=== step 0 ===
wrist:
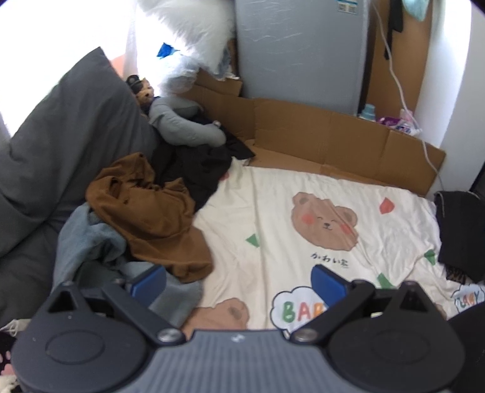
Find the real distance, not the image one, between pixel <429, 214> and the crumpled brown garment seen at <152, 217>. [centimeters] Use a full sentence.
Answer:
As the crow flies, pixel <429, 214> to the crumpled brown garment seen at <152, 217> is 87.3 cm.
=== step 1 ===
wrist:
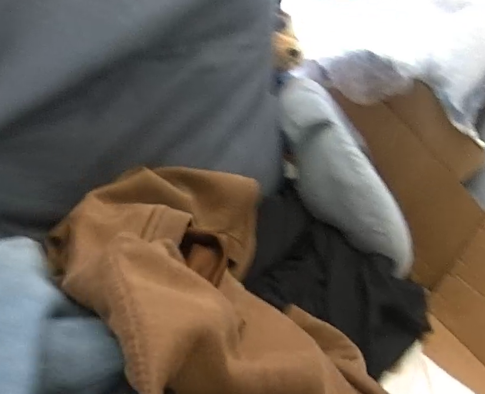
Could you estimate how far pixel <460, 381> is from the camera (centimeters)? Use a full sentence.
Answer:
The estimated depth of pixel <460, 381> from the camera is 58.5 cm.
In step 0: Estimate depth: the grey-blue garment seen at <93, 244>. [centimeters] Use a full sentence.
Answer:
Seen from the camera, the grey-blue garment seen at <93, 244> lies at a depth of 35.6 cm.
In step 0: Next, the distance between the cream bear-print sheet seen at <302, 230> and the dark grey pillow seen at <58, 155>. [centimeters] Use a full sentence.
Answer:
The direct distance between the cream bear-print sheet seen at <302, 230> and the dark grey pillow seen at <58, 155> works out to 69.0 cm.
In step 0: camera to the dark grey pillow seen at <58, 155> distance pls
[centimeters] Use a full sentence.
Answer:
The dark grey pillow seen at <58, 155> sits 44.6 cm from the camera.
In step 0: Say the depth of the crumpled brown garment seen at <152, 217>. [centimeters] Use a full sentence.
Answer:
The crumpled brown garment seen at <152, 217> appears at a camera distance of 52.0 cm.
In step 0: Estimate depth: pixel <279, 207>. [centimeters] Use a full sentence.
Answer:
Pixel <279, 207> sits 66.8 cm from the camera.
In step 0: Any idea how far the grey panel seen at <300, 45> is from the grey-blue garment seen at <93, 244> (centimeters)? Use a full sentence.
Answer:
The segment joining the grey panel seen at <300, 45> and the grey-blue garment seen at <93, 244> has a length of 81.0 cm.
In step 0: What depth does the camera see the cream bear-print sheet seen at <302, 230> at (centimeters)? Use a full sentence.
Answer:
The distance from the camera to the cream bear-print sheet seen at <302, 230> is 60.7 cm.
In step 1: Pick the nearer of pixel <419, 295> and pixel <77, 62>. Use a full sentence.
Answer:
Between pixel <419, 295> and pixel <77, 62>, the one that comes first in depth is pixel <77, 62>.
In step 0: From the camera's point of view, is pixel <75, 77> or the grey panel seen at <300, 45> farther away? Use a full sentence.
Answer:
Measured from the camera, the farther of the grey panel seen at <300, 45> and pixel <75, 77> is the grey panel seen at <300, 45>.
